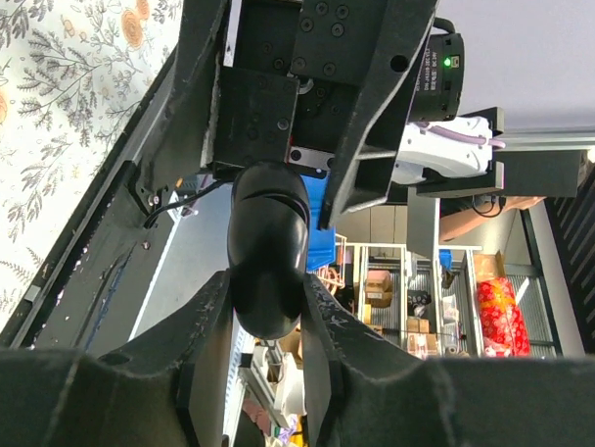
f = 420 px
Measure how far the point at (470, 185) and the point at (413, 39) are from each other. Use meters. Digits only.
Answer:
0.365
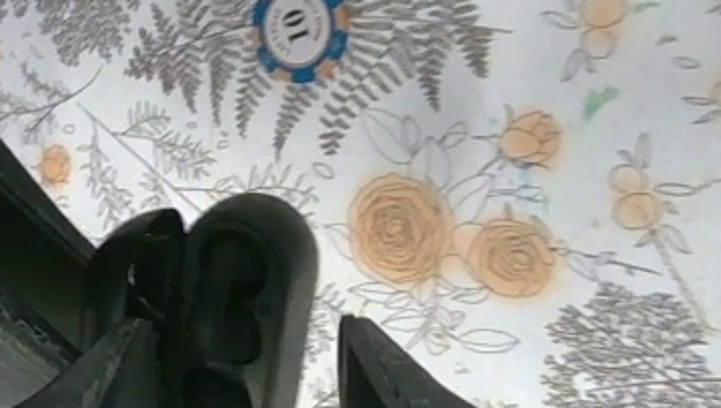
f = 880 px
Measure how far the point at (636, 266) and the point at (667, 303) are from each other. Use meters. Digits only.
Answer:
0.014
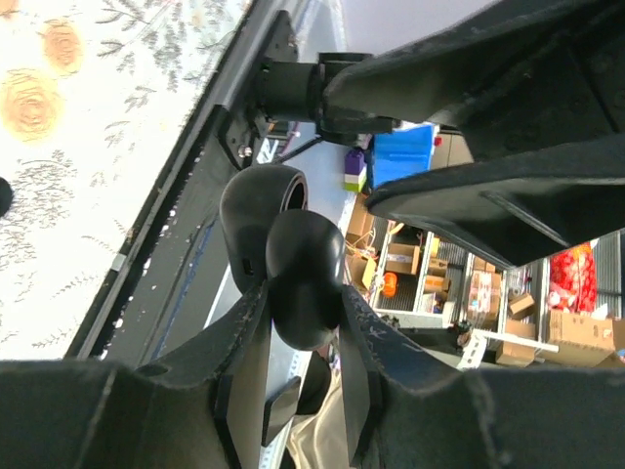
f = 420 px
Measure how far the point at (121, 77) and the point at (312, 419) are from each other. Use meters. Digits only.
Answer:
0.958
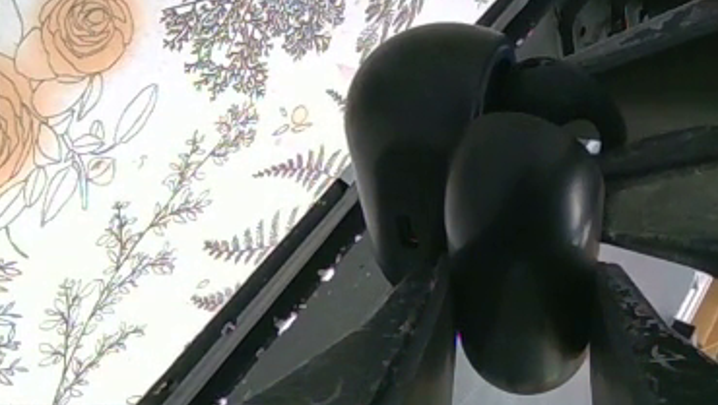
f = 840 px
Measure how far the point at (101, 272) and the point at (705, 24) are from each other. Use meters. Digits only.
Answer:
0.201
